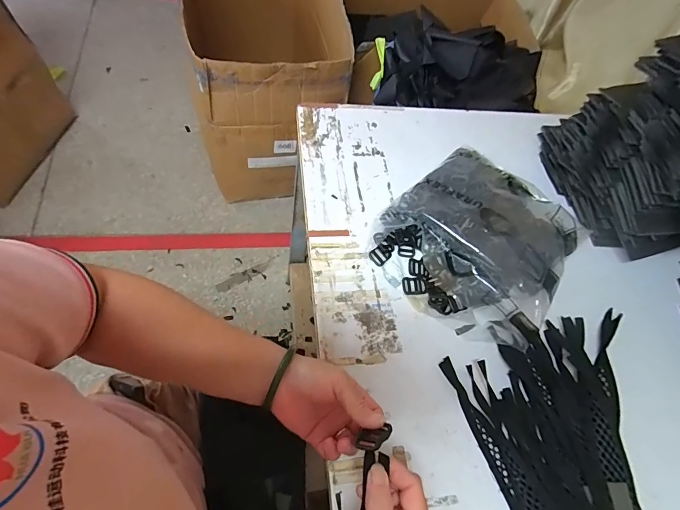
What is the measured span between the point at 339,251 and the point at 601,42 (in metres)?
0.953

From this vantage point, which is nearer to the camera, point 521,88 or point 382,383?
point 382,383

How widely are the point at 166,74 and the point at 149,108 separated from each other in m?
0.171

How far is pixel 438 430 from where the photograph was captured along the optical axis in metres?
0.462

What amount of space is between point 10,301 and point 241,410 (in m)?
0.322

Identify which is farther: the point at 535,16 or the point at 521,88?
the point at 535,16

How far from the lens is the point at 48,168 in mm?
1318

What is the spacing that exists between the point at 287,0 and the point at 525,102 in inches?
42.01

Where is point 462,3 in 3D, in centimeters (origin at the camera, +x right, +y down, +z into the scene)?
(42.1, -86.1, 127.1)

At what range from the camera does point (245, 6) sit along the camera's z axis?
142.9cm

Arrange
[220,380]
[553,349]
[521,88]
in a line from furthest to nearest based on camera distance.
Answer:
1. [521,88]
2. [553,349]
3. [220,380]

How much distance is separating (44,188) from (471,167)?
1.419 m

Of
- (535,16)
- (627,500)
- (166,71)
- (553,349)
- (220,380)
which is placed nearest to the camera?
(220,380)

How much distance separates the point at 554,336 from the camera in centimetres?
53.1

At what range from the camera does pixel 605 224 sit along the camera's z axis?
1.997 feet

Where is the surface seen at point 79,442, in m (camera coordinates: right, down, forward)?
(-0.158, 0.113, 0.225)

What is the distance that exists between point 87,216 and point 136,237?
205mm

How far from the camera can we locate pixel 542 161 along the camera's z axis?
691 mm

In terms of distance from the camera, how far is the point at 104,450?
0.241m

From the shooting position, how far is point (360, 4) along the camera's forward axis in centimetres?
126.9

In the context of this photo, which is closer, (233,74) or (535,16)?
(233,74)

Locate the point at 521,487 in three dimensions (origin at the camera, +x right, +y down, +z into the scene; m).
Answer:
(0.213, 0.272, 0.436)

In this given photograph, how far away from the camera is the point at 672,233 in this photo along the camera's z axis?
56.6 centimetres
